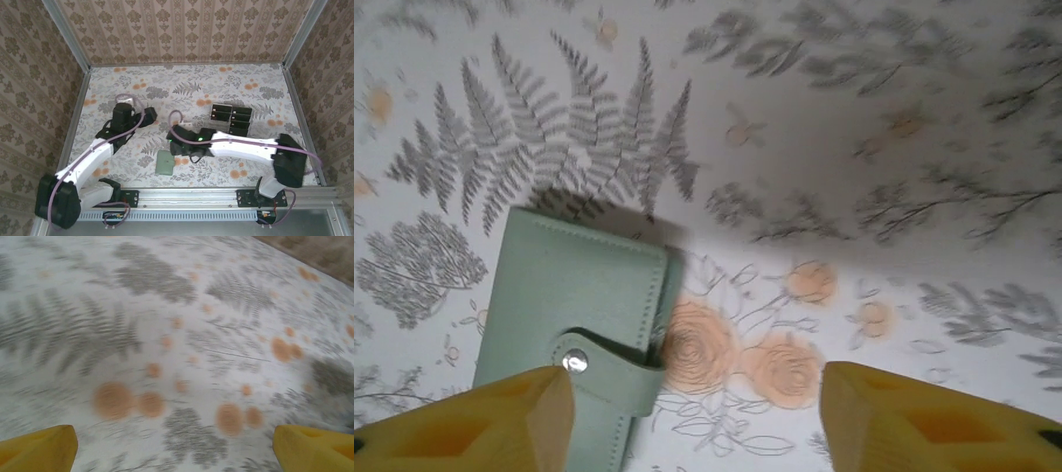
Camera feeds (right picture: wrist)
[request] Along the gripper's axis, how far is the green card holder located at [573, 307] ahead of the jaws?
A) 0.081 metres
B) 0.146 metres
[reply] A
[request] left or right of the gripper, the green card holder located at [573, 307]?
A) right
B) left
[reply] B
